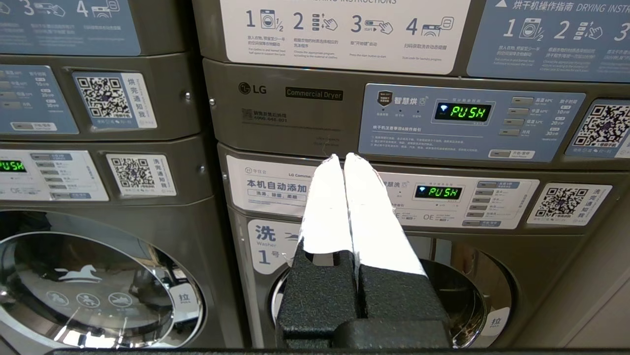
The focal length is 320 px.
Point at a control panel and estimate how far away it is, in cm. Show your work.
Location: (470, 121)
Edge pixels: (362, 119), (568, 128)
Size in the image = √((568 - 362)² + (128 - 119)²) = 206 px
True size ≈ 28.1 cm
Distance from the camera = focal length × true size / size in the image = 320 × 28.1 / 206 = 43.7 cm
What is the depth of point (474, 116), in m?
0.421
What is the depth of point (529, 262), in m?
0.603
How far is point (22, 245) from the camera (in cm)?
66.0
